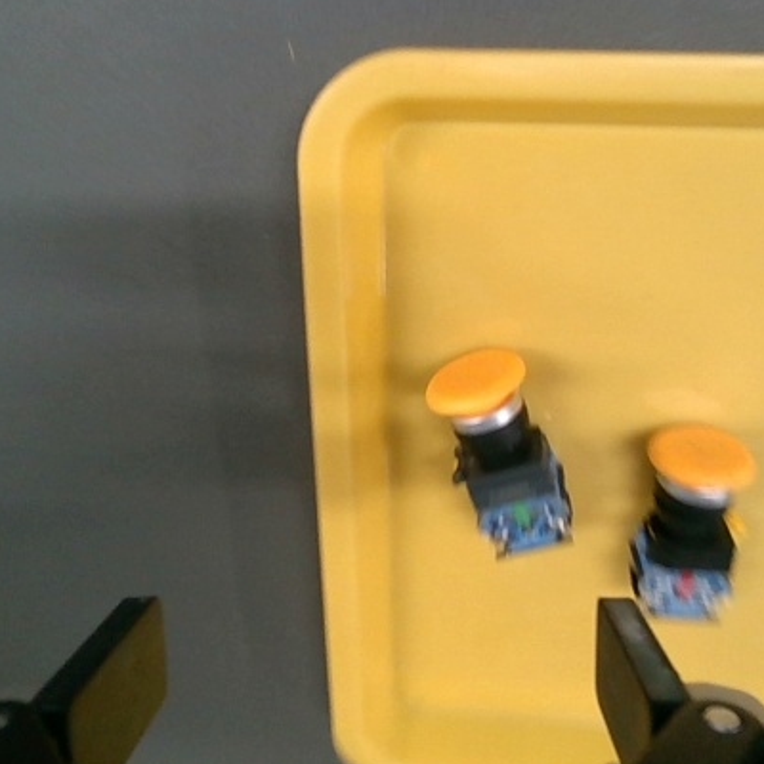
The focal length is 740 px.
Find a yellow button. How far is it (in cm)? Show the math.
Pixel: (474, 384)
Edges: (426, 400), (524, 367)
Span in pixels = sqrt((524 - 426)^2 + (400 - 367)^2) = 103 px
True span: about 3.8 cm
Distance = focal length * true span / span in pixels = 740 * 3.8 / 103 = 27.3 cm
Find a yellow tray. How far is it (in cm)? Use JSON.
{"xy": [763, 247], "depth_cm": 27.1}
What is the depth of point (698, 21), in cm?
24.6
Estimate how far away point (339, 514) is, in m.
0.30
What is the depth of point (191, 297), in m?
0.30
